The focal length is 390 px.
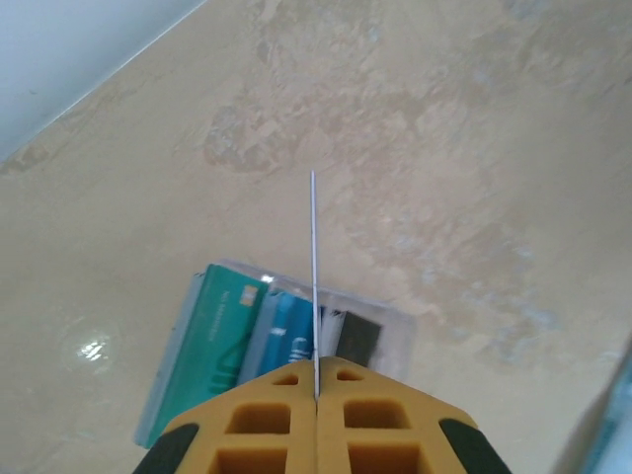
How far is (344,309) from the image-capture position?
0.208 m

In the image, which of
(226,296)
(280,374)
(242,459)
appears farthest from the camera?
(226,296)

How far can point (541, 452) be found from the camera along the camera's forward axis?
219 millimetres

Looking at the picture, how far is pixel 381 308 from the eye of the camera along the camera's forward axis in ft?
0.844

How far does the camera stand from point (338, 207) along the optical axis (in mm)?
285

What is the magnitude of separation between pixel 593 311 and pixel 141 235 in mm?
322

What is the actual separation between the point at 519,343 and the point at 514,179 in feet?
0.369

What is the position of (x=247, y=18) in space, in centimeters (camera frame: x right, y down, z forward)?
(-6.1, -20.3, 35.8)

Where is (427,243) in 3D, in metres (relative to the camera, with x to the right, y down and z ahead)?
(0.080, 0.006, 0.267)

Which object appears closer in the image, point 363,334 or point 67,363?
point 363,334

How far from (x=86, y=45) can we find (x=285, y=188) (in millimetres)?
270

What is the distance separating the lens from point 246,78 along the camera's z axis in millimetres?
336

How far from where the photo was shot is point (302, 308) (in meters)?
0.217

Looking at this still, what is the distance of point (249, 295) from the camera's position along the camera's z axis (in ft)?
0.719

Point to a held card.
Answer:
[314, 247]

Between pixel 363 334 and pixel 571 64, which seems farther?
pixel 571 64

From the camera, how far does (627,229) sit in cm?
24.8

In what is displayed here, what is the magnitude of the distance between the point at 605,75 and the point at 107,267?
40.7 centimetres
